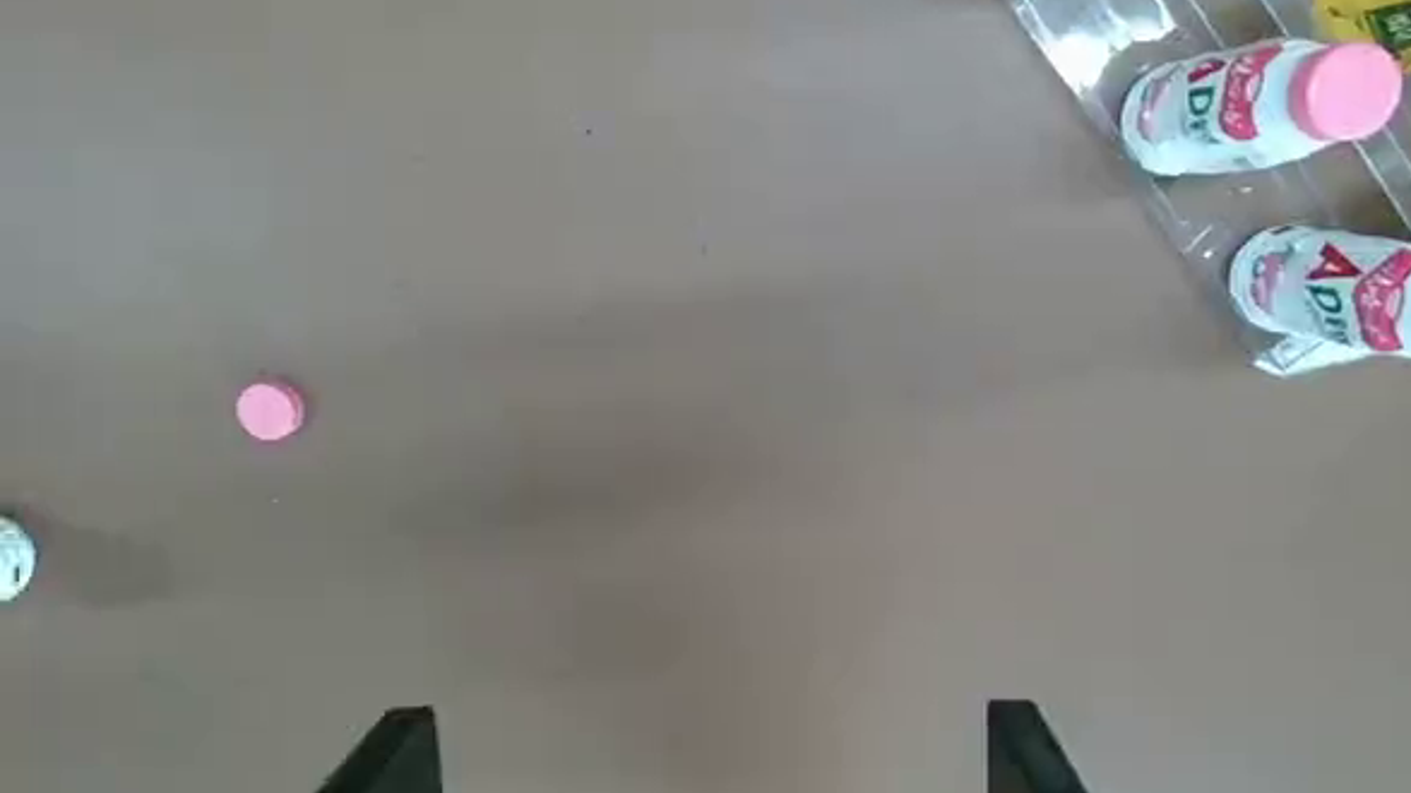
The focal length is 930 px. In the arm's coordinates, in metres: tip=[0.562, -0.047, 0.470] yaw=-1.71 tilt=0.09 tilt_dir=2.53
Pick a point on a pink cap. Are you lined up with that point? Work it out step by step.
Pink cap: at (1342, 97)
Spot straight below the gripper: (790, 329)
Gap right in the image ~ 0.233 m
Gap up in the image ~ 0.123 m
Image right, in the arm's axes = (cos(yaw), sin(yaw)) = (cos(-1.71), sin(-1.71)) = (-0.139, -0.990)
Image up, in the arm's axes = (-sin(yaw), cos(yaw)) = (0.990, -0.139)
Move = gap right * image right + gap up * image up = 0.233 * (-0.139, -0.990) + 0.123 * (0.990, -0.139) = (0.089, -0.248) m
New position = tip + move = (0.562, -0.047) + (0.089, -0.248) = (0.651, -0.295) m
Length of the move = sqrt(0.089**2 + (-0.248)**2) = 0.263 m
Lined up (within 0.02 m)? 0.263 >= 0.02, so no
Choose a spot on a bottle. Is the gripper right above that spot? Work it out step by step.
Bottle: at (1364, 294)
Spot straight below the gripper: (790, 329)
Gap right in the image ~ 0.287 m
Gap up in the image ~ 0.035 m
Image right, in the arm's axes = (cos(yaw), sin(yaw)) = (cos(-1.71), sin(-1.71)) = (-0.139, -0.990)
Image up, in the arm's axes = (-sin(yaw), cos(yaw)) = (0.990, -0.139)
Move = gap right * image right + gap up * image up = 0.287 * (-0.139, -0.990) + 0.035 * (0.990, -0.139) = (-0.005, -0.289) m
New position = tip + move = (0.562, -0.047) + (-0.005, -0.289) = (0.557, -0.336) m
Length of the move = sqrt((-0.005)**2 + (-0.289)**2) = 0.289 m
Lined up (within 0.02 m)? 0.289 >= 0.02, so no
